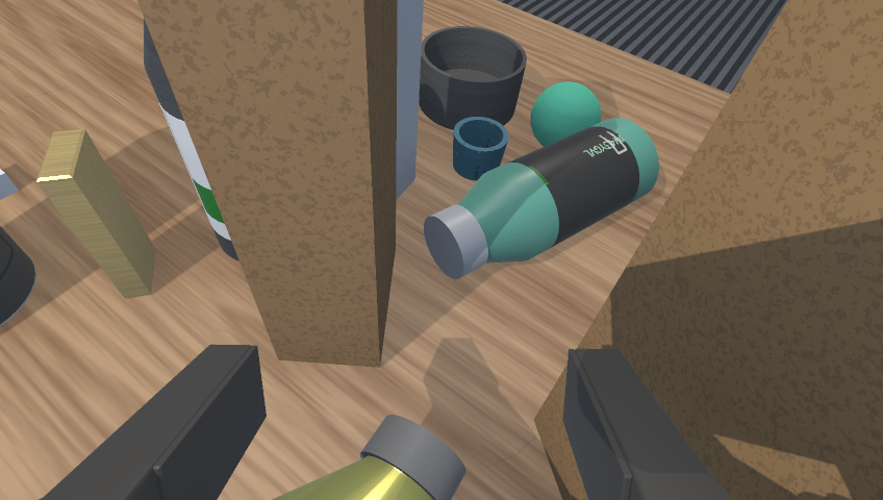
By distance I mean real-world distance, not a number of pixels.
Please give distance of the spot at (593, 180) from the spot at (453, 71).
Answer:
approx. 0.155 m
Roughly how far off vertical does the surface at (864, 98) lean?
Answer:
approx. 0°
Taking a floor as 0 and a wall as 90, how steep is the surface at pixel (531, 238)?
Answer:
approx. 72°
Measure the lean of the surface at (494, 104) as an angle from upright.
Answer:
approx. 1°
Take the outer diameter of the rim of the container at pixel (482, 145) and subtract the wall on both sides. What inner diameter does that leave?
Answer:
approx. 0.024 m
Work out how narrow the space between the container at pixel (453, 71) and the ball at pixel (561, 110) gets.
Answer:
approx. 0.014 m
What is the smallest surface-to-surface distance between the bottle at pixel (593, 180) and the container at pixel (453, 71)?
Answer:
approx. 0.052 m
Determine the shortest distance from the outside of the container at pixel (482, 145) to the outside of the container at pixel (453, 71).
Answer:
approx. 0.014 m
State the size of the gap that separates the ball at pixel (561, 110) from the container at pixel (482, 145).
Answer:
approx. 0.021 m
